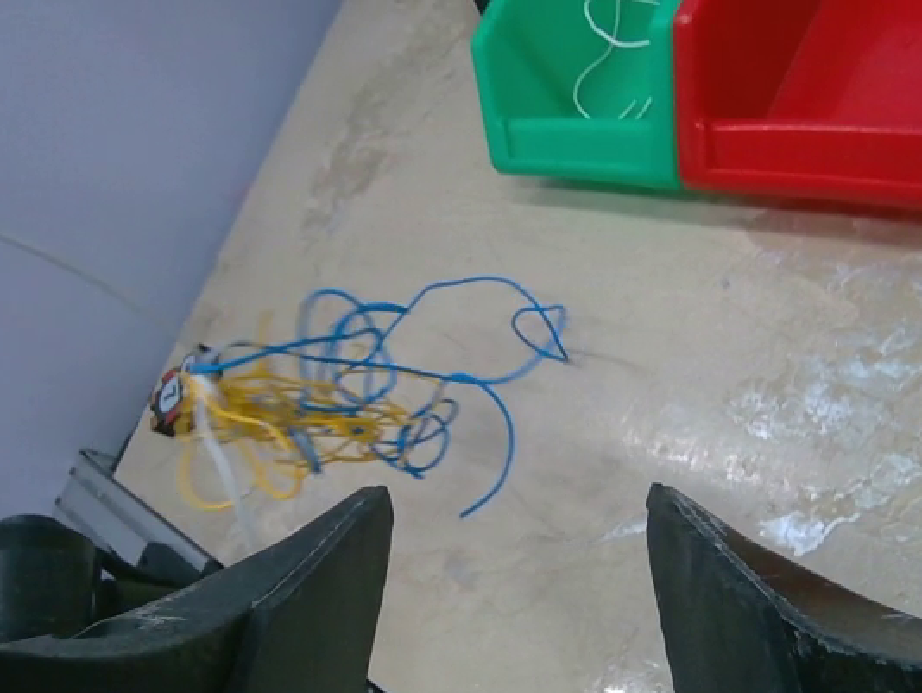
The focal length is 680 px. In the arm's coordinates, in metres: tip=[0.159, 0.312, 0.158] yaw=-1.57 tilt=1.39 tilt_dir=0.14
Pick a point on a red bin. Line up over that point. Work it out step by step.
Red bin: pixel (843, 99)
Going straight down, the gripper lands at: (741, 610)
Gap right in the image: about 0.081 m
Gap up in the image: about 0.210 m
Image right, in the arm's axes = (cos(yaw), sin(yaw)) = (cos(-1.57), sin(-1.57)) = (0.001, -1.000)
Image up, in the arm's axes = (-sin(yaw), cos(yaw)) = (1.000, 0.001)
Move = gap right * image right + gap up * image up = 0.081 * (0.001, -1.000) + 0.210 * (1.000, 0.001) = (0.210, -0.081) m
New position = tip + move = (0.159, 0.312) + (0.210, -0.081) = (0.369, 0.231) m
Distance to move = sqrt(0.210^2 + (-0.081)^2) = 0.225 m
Lined up before moving (within 0.02 m)? 0.225 >= 0.02, so no
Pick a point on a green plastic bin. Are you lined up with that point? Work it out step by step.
Green plastic bin: pixel (536, 44)
Going straight down, the gripper lands at: (741, 610)
Gap right in the image: about -0.046 m
Gap up in the image: about 0.291 m
Image right, in the arm's axes = (cos(yaw), sin(yaw)) = (cos(-1.57), sin(-1.57)) = (0.001, -1.000)
Image up, in the arm's axes = (-sin(yaw), cos(yaw)) = (1.000, 0.001)
Move = gap right * image right + gap up * image up = -0.046 * (0.001, -1.000) + 0.291 * (1.000, 0.001) = (0.291, 0.046) m
New position = tip + move = (0.159, 0.312) + (0.291, 0.046) = (0.450, 0.358) m
Distance to move = sqrt(0.291^2 + 0.046^2) = 0.295 m
Lined up (within 0.02 m)? 0.295 >= 0.02, so no
